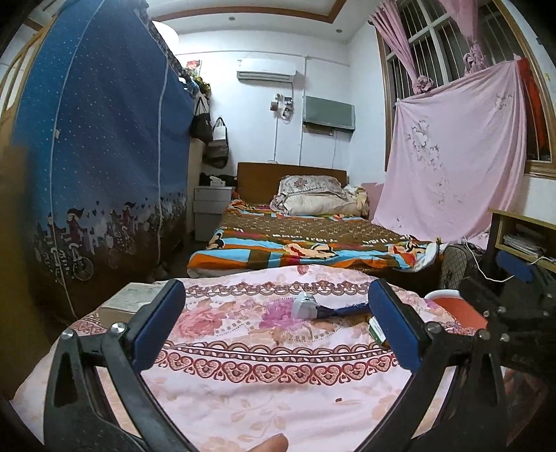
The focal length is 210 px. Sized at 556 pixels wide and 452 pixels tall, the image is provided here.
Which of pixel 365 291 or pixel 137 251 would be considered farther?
pixel 137 251

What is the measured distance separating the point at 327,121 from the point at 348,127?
305 mm

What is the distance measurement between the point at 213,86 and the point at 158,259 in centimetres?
239.6

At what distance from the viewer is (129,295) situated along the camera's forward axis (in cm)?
25.9

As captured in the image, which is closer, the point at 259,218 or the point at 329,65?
the point at 259,218

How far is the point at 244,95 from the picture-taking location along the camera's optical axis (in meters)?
2.459

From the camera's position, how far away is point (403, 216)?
5.073ft

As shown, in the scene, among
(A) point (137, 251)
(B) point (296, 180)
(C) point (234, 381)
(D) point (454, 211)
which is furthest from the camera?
(B) point (296, 180)

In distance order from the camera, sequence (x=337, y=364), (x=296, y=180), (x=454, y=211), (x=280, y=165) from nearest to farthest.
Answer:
(x=337, y=364) → (x=454, y=211) → (x=296, y=180) → (x=280, y=165)

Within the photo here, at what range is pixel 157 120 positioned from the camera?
3.347ft

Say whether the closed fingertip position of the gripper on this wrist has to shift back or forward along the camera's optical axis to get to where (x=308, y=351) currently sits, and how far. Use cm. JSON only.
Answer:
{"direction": "forward", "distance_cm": 8.1}

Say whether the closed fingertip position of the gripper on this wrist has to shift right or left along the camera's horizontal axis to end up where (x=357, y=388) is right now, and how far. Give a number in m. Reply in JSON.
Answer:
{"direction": "right", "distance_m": 0.083}

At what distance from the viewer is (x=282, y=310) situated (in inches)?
11.88

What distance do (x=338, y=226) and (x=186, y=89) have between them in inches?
67.84

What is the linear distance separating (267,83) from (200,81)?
921mm

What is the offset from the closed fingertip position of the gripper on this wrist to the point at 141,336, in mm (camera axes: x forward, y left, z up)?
(-69, 51, -9)

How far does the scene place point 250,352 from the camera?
0.672 ft

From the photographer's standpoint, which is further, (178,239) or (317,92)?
(317,92)

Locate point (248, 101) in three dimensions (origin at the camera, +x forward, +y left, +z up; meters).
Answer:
(2.481, 0.334, 1.584)

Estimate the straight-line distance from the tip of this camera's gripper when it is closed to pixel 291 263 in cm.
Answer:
62.8

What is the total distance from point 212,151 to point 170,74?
4.598ft

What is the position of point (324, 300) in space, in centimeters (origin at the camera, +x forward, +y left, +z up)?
(32.5, -8.2, -12.7)

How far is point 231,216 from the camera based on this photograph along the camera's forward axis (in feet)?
5.691

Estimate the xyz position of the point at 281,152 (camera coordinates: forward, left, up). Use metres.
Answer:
(2.648, -0.092, 0.883)

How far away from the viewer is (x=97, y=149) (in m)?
0.563

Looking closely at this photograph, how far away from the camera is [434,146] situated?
1205 millimetres

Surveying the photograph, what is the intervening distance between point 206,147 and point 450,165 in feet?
8.266
